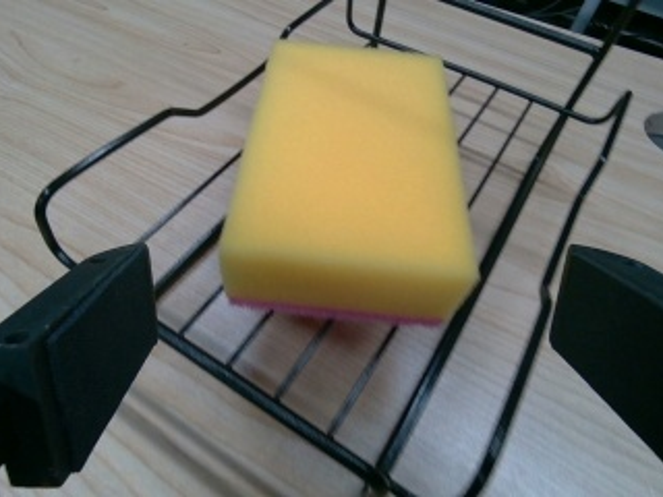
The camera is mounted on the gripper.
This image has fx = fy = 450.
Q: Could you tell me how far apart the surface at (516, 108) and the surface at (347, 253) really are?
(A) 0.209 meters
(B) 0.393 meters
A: A
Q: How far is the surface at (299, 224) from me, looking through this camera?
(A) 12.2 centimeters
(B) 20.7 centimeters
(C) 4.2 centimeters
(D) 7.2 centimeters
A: A
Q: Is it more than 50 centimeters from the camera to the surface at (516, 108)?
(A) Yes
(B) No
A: B
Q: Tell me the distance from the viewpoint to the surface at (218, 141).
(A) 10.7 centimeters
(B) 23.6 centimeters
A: B
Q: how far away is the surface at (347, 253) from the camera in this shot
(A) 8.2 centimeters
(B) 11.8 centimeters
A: B
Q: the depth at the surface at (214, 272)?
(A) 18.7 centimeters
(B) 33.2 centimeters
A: A
